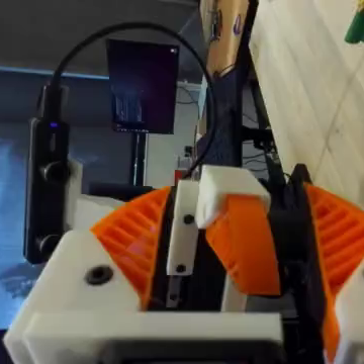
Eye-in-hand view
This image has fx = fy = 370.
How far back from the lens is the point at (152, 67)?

Close to 1.953 m.

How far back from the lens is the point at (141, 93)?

Close to 2.092 m.

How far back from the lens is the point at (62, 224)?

Close to 0.332 m.

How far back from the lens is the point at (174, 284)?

Close to 0.291 m.

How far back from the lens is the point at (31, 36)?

Close to 2.947 m.

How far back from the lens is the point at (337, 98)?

Close to 0.414 m.

